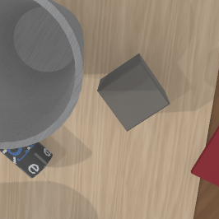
For this image, determine the depth of the surface at x=179, y=193.

Relative to the camera, the surface at x=179, y=193 sits at a depth of 261 millimetres.

Guess how far the block at x=132, y=92 is from the lens.

The block at x=132, y=92 lies at roughly 207 millimetres from the camera.

i need the depth for the surface at x=44, y=115

The surface at x=44, y=115 has a depth from the camera of 165 millimetres.

The surface at x=123, y=199 is how far from the camera?

The scene depth at the surface at x=123, y=199 is 264 millimetres.

how much farther is the surface at x=164, y=187 compared to the surface at x=24, y=7

The surface at x=164, y=187 is more remote from the camera than the surface at x=24, y=7 by 56 millimetres.

